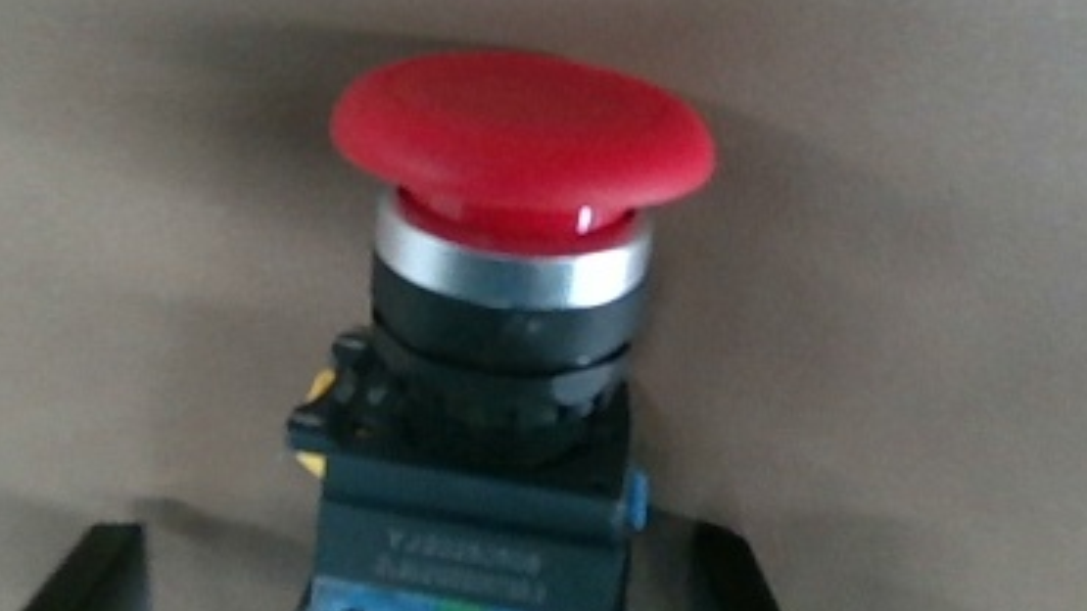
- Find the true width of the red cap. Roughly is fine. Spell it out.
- Four centimetres
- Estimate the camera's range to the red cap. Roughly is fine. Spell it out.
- Eleven centimetres
